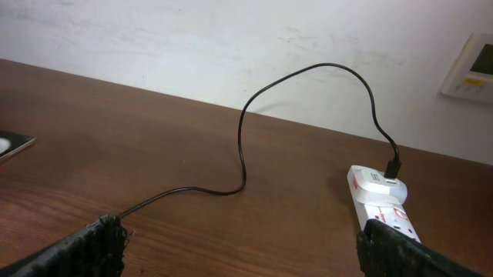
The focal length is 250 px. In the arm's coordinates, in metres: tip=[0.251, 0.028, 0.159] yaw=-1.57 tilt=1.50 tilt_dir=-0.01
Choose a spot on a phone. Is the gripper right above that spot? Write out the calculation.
Phone: at (14, 141)
Going straight down, the gripper lands: below the image
Offset right in the image ≈ -0.331 m
Offset up in the image ≈ 0.258 m
Image right, in the arm's axes = (cos(yaw), sin(yaw)) = (cos(-1.57), sin(-1.57)) = (0.001, -1.000)
Image up, in the arm's axes = (-sin(yaw), cos(yaw)) = (1.000, 0.001)
Move = offset right × image right + offset up × image up = -0.331 × (0.001, -1.000) + 0.258 × (1.000, 0.001) = (0.258, 0.331) m
Goal = tip + move = (0.251, 0.028) + (0.258, 0.331) = (0.509, 0.359) m
Distance to move = √(0.258² + 0.331²) = 0.420 m
Lined up (within 0.02 m)? 0.420 ≥ 0.02, so no
